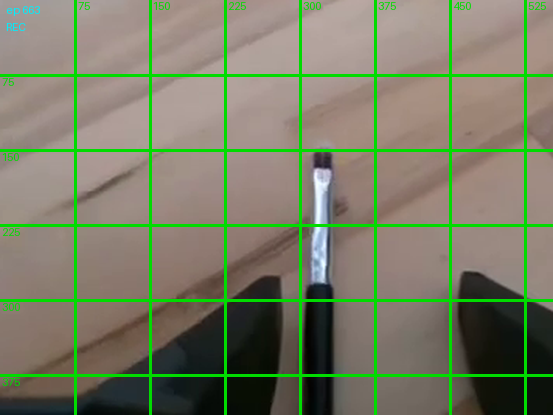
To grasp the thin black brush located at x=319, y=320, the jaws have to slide left.
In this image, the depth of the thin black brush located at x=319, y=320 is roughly 0.105 metres.
